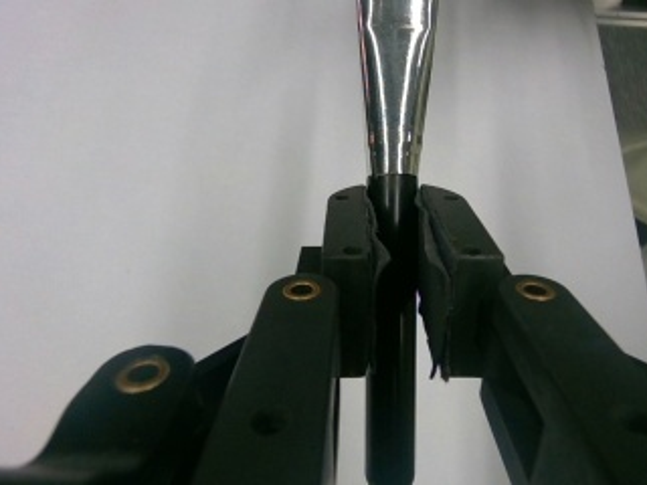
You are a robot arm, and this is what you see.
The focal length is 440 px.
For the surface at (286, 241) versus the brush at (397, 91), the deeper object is the surface at (286, 241).
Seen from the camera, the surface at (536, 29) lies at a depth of 283 mm.
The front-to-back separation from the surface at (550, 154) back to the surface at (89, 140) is 38 mm.
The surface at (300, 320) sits 69 mm from the camera.
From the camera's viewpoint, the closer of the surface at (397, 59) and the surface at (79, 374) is the surface at (397, 59).
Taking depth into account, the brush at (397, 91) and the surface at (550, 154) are 200 mm apart.
